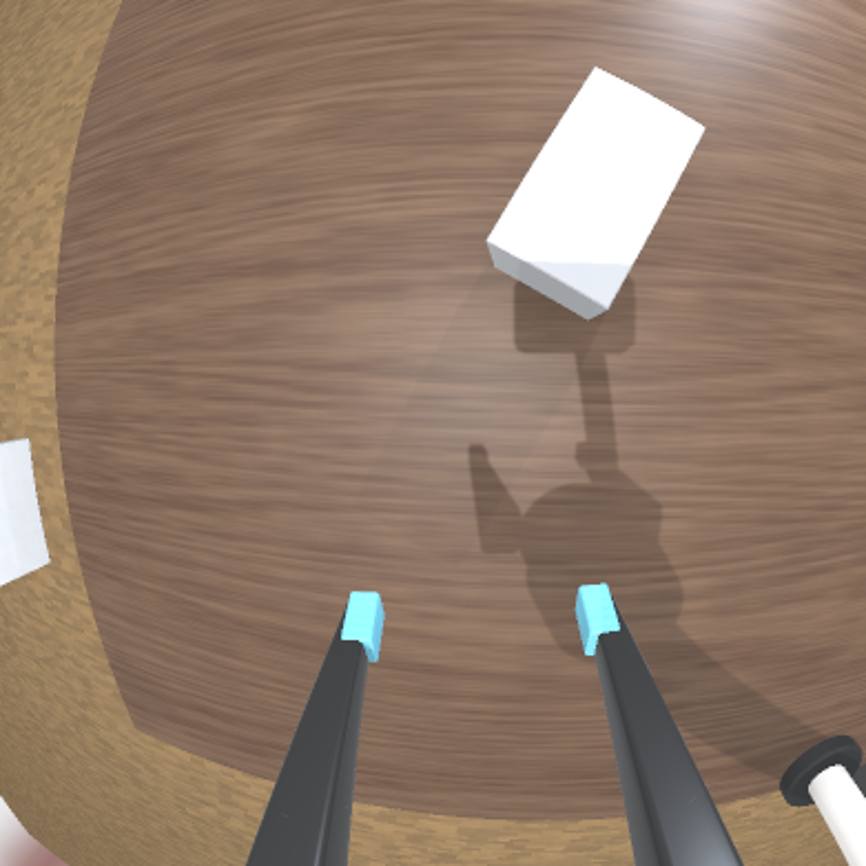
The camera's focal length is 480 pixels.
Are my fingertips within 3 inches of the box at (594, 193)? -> No
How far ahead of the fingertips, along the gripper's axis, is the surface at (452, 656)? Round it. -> 5 inches
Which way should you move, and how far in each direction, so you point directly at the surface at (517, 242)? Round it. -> 1 inch right; 3 inches up
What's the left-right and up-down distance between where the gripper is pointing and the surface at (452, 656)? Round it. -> 1 inch left; 8 inches down
